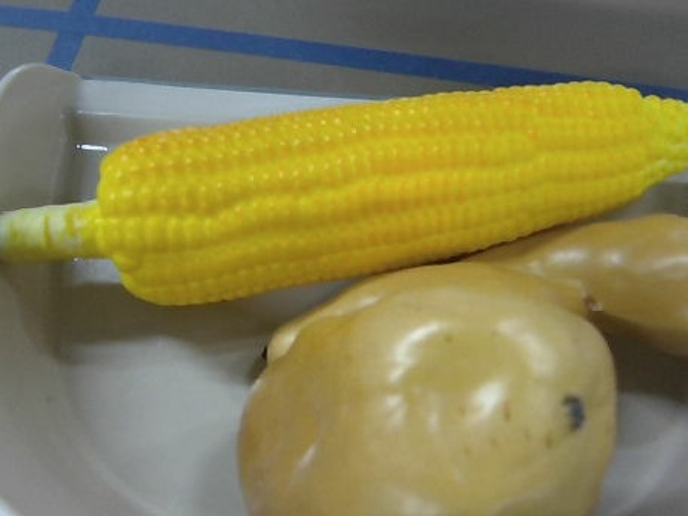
- How far does pixel [408, 275] lie from the point of view of this shot? A rough figure will do.
- Looks like 0.16 meters.
- How far does pixel [246, 95] lie from the point of view of this shot? A rough figure will do.
- Looks like 0.24 meters.
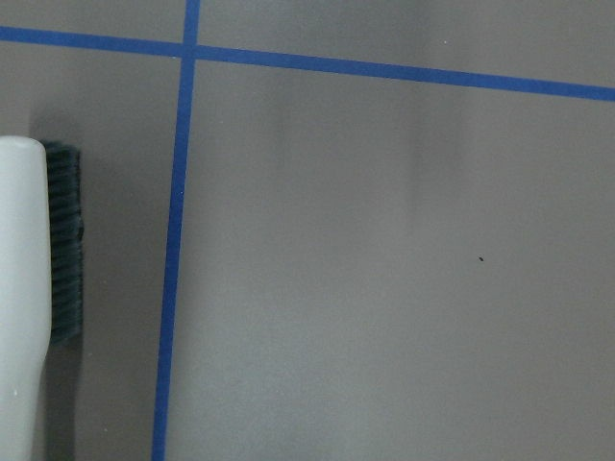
- How far does pixel [109, 152] lie from the point of view of this shot? A rough figure will do.
- Looks like 0.33 meters.
- How far does pixel [562, 409] lie from the point of view of this shot? A rough figure will do.
- Looks like 0.35 meters.
